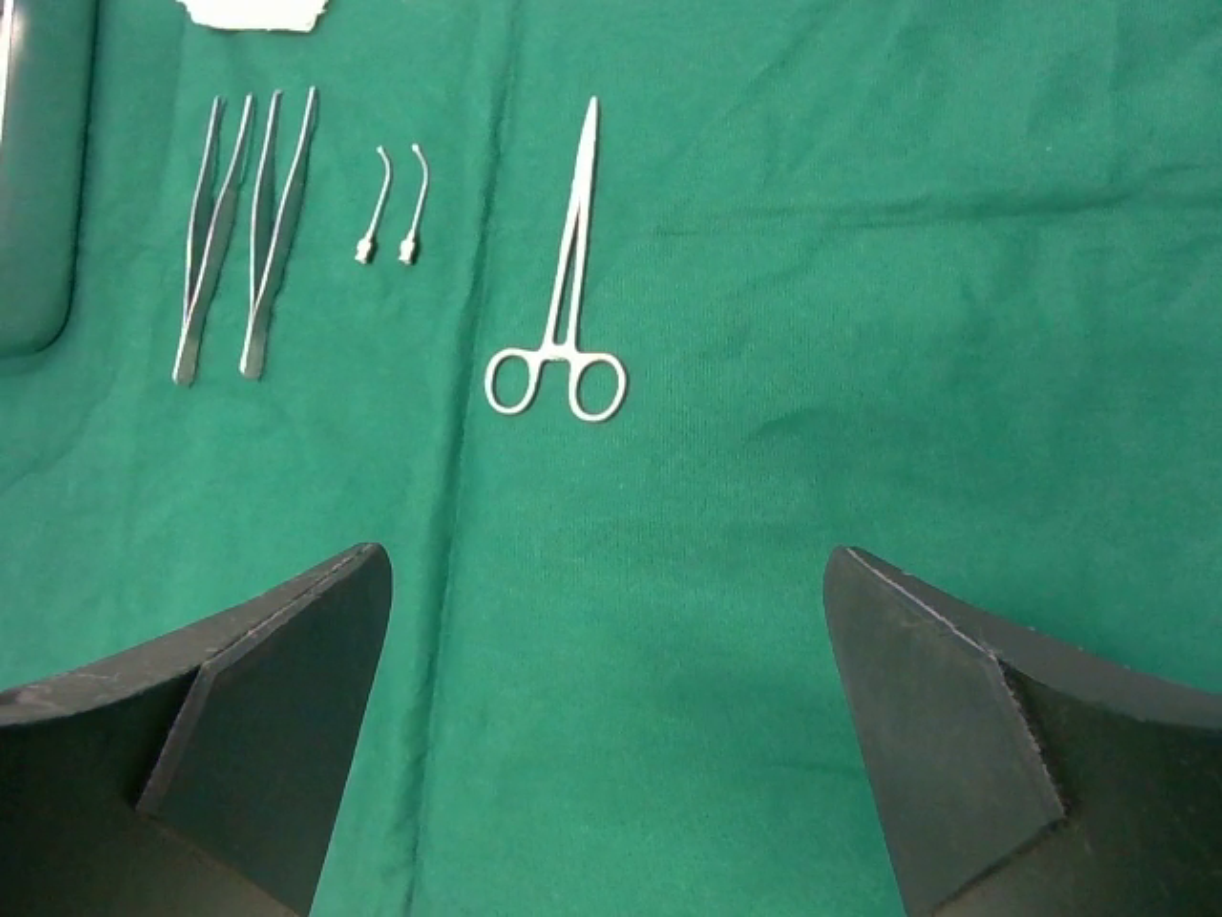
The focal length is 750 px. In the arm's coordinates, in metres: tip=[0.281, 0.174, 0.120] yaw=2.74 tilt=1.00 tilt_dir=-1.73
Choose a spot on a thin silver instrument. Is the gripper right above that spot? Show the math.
Thin silver instrument: pixel (554, 352)
Going straight down, the gripper lands at: (719, 540)
Offset right in the picture ≈ -0.061 m
Offset up in the picture ≈ 0.071 m
Picture right, in the arm's axes = (cos(yaw), sin(yaw)) = (cos(2.74), sin(2.74)) = (-0.920, 0.391)
Picture up, in the arm's axes = (-sin(yaw), cos(yaw)) = (-0.391, -0.920)
Move = offset right * picture right + offset up * picture up = -0.061 * (-0.920, 0.391) + 0.071 * (-0.391, -0.920) = (0.028, -0.089) m
Target = tip + move = (0.281, 0.174) + (0.028, -0.089) = (0.309, 0.085) m
Length of the move = sqrt(0.028^2 + (-0.089)^2) = 0.093 m
Lined up (within 0.02 m)? 0.093 >= 0.02, so no
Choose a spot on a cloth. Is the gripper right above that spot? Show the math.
Cloth: pixel (905, 281)
Going straight down, the gripper lands at: (719, 540)
Offset right in the picture ≈ 0.064 m
Offset up in the picture ≈ 0.086 m
Picture right, in the arm's axes = (cos(yaw), sin(yaw)) = (cos(2.74), sin(2.74)) = (-0.920, 0.391)
Picture up, in the arm's axes = (-sin(yaw), cos(yaw)) = (-0.391, -0.920)
Move = offset right * picture right + offset up * picture up = 0.064 * (-0.920, 0.391) + 0.086 * (-0.391, -0.920) = (-0.093, -0.054) m
Target = tip + move = (0.281, 0.174) + (-0.093, -0.054) = (0.188, 0.120) m
Length of the move = sqrt((-0.093)^2 + (-0.054)^2) = 0.108 m
Lined up (within 0.02 m)? 0.108 >= 0.02, so no
